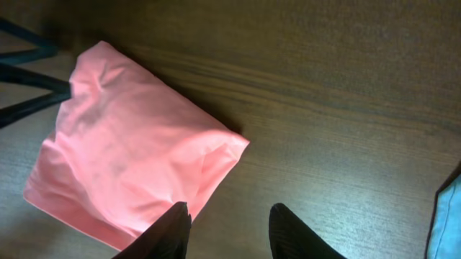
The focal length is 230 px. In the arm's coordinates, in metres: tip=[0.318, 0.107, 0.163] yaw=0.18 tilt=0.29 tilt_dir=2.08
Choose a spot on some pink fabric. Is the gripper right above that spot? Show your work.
Pink fabric: pixel (140, 154)
Spot straight below the gripper: (242, 141)
Error right in the picture ≈ -0.097 m
Error up in the picture ≈ -0.010 m
Picture right, in the arm's axes = (cos(yaw), sin(yaw)) = (cos(0.18), sin(0.18)) = (0.984, 0.179)
Picture up, in the arm's axes = (-sin(yaw), cos(yaw)) = (-0.179, 0.984)
Move = error right × picture right + error up × picture up = -0.097 × (0.984, 0.179) + (-0.010) × (-0.179, 0.984) = (-0.094, -0.027) m
Target = tip + move = (0.318, 0.107) + (-0.094, -0.027) = (0.224, 0.080) m
Length of the move = √((-0.094)² + (-0.027)²) = 0.098 m
Lined up (within 0.02 m)? 0.098 ≥ 0.02, so no
